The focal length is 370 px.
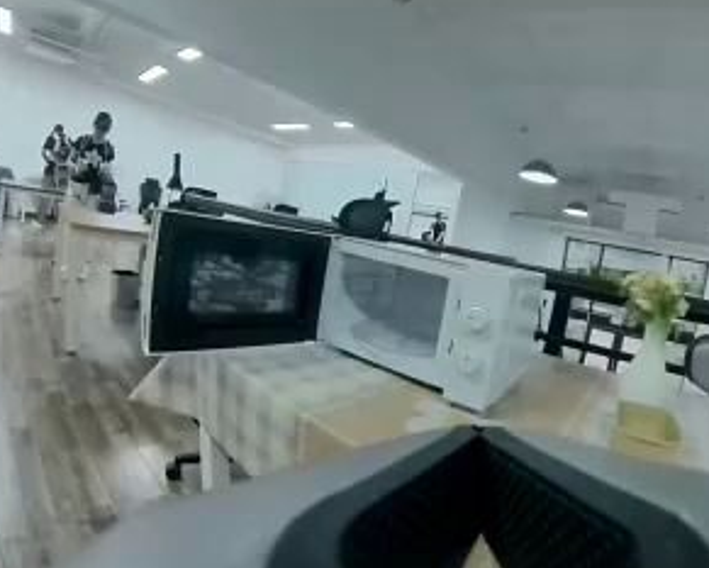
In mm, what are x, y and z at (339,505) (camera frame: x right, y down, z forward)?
(-5, 46, 73)

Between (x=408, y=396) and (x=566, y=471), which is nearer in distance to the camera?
(x=566, y=471)

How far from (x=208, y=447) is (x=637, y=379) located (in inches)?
36.60

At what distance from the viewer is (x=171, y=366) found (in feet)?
2.680

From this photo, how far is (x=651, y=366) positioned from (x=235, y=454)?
84.3 centimetres

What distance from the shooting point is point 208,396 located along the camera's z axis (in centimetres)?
75.9

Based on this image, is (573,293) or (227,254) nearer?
(227,254)

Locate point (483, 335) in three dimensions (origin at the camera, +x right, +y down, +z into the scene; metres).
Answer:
(0.202, 0.086, 0.564)

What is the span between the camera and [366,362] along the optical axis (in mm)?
786

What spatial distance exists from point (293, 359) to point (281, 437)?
0.188m

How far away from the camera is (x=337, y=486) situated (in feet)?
0.267

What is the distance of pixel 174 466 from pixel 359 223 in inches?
44.13

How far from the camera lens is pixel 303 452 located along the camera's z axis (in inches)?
21.65

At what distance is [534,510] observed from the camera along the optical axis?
0.256 ft

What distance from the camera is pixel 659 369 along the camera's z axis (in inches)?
22.69

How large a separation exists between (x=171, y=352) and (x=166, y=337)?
28 mm

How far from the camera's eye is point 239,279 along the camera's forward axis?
2.320ft

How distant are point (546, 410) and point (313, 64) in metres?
3.490

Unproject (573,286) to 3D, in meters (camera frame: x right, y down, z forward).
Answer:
(0.664, 0.019, 0.993)

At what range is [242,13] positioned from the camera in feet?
8.281

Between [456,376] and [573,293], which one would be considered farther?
[573,293]

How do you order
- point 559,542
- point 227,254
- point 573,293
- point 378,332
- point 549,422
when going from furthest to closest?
point 573,293 → point 378,332 → point 227,254 → point 549,422 → point 559,542

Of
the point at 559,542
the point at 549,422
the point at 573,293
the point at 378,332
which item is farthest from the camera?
the point at 573,293
